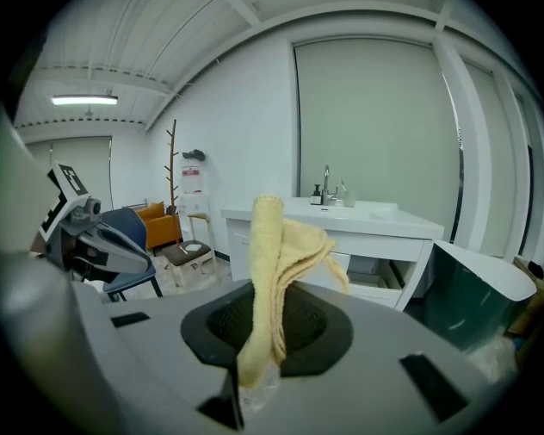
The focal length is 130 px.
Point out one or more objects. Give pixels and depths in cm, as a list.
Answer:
- faucet [325,185]: 83.6 cm

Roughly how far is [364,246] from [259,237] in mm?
516

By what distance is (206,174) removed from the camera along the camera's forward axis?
1.469 meters

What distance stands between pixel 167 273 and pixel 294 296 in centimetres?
177.7

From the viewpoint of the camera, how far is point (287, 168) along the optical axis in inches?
40.39

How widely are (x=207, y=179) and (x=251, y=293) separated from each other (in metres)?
1.671

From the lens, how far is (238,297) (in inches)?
2.86

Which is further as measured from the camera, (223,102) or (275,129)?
(223,102)

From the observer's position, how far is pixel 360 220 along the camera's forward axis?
422 millimetres

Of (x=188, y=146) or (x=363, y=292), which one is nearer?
(x=363, y=292)

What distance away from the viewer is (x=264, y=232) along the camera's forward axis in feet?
0.318

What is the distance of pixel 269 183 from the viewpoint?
1120 mm

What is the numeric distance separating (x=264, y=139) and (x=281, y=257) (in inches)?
47.78

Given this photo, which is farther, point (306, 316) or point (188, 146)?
point (188, 146)

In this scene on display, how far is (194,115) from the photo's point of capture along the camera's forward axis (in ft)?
4.682

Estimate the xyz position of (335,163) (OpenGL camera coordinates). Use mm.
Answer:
(518, 444, -952)

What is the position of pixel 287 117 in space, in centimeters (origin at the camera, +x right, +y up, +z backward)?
(12.6, 85.0, -93.7)

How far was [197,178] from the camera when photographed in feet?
4.647
